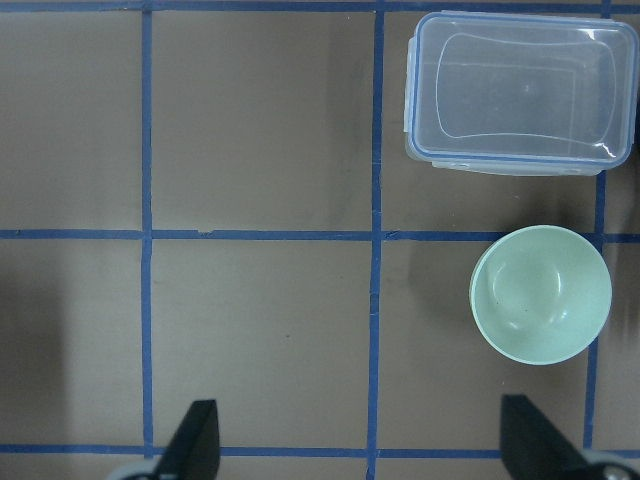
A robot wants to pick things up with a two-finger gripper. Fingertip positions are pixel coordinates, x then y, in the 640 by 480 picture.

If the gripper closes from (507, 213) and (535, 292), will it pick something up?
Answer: Yes

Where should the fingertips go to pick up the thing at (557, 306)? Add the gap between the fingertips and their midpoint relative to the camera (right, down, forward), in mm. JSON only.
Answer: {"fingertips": [[531, 284], [556, 218]], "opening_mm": 71, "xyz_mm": [224, 10, 467]}

